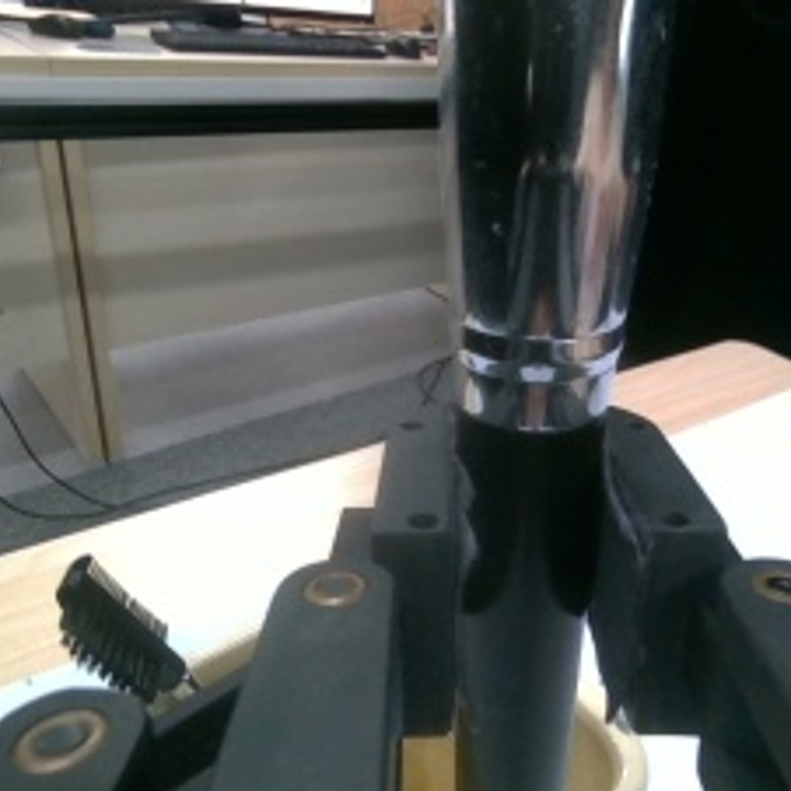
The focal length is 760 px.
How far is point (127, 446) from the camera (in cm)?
150.2
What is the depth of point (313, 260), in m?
1.546
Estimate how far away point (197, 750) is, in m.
0.066
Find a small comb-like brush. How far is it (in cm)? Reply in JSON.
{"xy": [113, 628], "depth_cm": 13.4}
